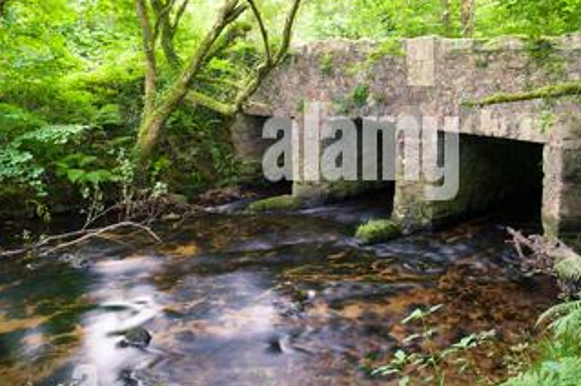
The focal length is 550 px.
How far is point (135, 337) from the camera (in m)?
5.617
